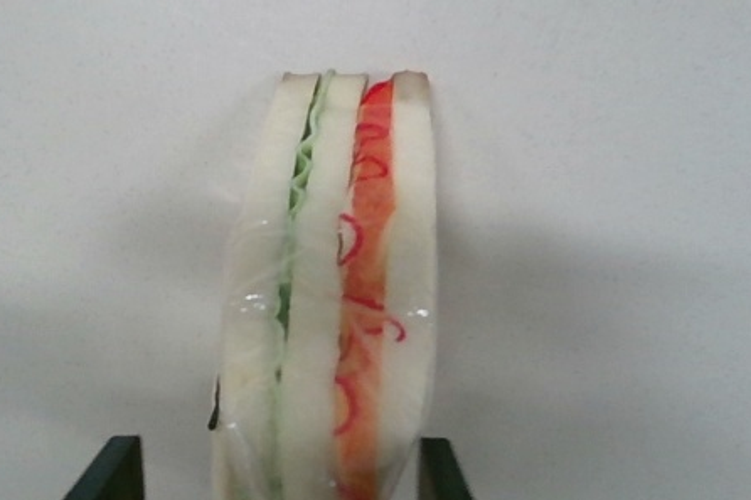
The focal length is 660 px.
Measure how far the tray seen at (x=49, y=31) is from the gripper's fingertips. 0.150m.
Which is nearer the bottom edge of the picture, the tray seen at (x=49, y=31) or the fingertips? The fingertips.
